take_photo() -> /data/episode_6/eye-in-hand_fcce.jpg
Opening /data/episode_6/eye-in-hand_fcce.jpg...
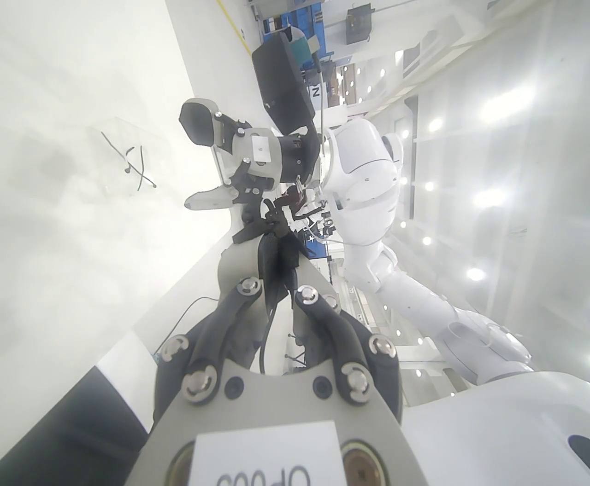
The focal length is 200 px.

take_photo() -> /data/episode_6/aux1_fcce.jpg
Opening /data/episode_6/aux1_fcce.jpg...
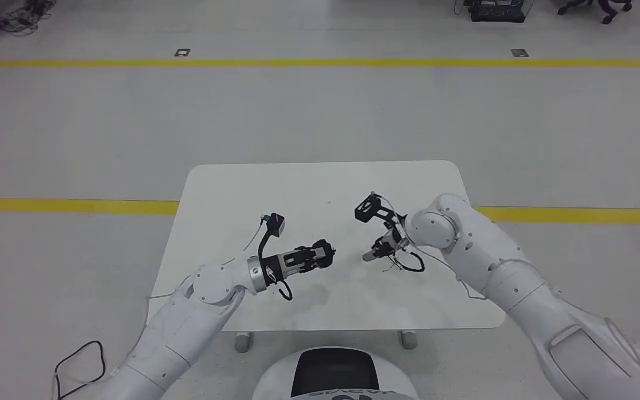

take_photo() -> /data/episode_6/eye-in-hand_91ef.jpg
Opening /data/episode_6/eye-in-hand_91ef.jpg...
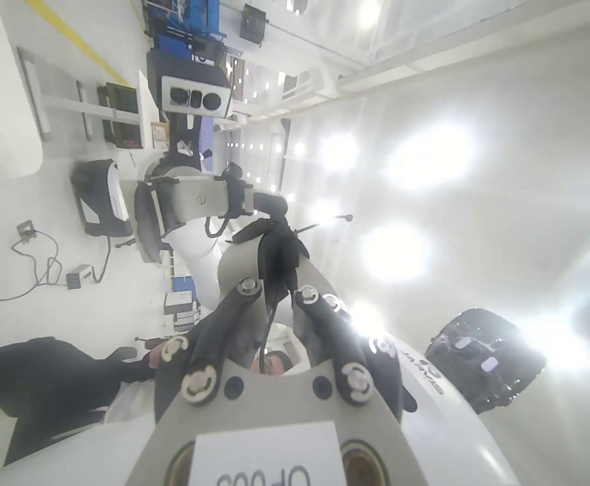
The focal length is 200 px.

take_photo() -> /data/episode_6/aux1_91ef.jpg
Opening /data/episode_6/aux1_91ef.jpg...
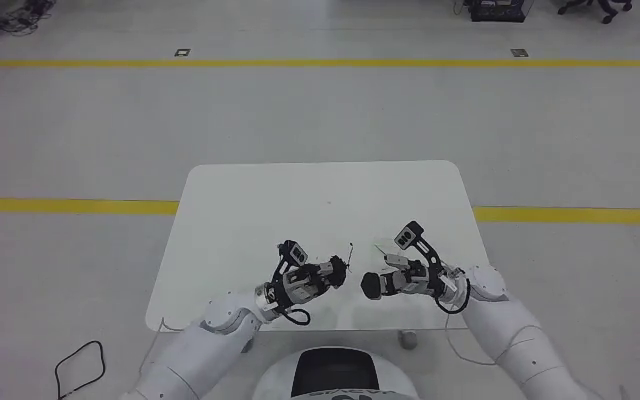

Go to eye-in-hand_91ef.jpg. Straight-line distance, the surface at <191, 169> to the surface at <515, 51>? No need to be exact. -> Roughly 16 ft
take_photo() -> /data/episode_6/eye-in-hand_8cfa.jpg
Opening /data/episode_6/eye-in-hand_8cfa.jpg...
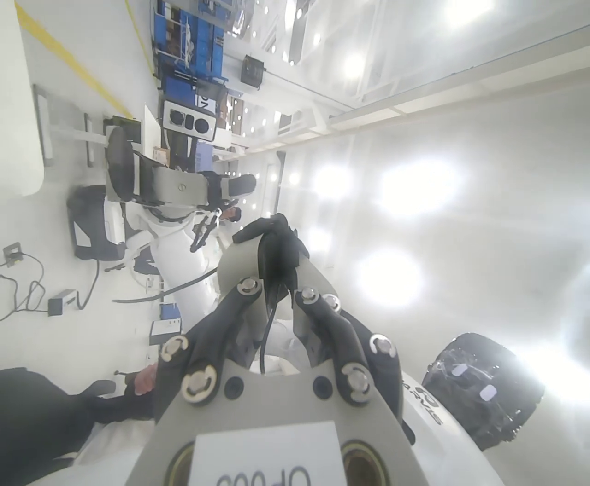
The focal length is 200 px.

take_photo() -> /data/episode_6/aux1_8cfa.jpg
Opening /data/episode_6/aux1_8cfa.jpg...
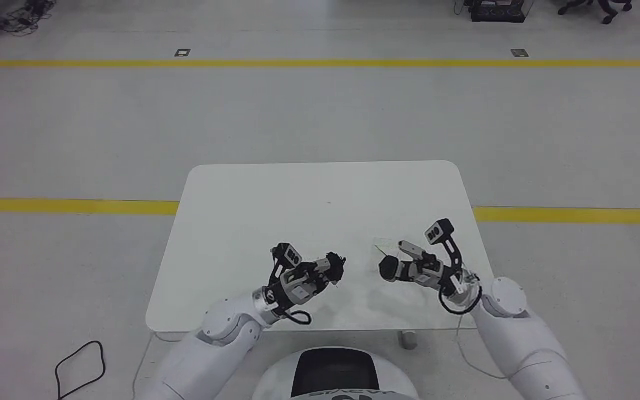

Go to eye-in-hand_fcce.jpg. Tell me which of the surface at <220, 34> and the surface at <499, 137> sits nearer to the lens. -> The surface at <220, 34>
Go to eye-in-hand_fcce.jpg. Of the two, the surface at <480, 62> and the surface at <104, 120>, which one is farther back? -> The surface at <480, 62>
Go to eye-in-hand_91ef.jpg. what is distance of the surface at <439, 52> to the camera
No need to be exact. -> Roughly 11 ft
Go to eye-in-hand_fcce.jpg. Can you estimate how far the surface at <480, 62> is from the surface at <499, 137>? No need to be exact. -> Roughly 5 ft
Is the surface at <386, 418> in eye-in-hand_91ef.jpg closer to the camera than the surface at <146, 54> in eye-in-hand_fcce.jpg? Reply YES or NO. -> YES
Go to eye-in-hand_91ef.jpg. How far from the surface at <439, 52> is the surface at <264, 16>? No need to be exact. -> Roughly 11 ft
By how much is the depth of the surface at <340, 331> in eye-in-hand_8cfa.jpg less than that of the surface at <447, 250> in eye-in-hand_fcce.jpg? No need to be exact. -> 15 ft
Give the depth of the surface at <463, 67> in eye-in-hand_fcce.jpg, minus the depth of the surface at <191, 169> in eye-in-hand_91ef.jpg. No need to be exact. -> 12 ft
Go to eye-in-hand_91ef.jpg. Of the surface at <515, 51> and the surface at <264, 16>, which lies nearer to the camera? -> The surface at <515, 51>
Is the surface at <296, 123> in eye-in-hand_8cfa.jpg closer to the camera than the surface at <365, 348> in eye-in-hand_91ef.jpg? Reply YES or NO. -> NO
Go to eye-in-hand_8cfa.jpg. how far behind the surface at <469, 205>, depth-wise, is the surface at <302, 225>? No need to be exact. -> Roughly 9 ft
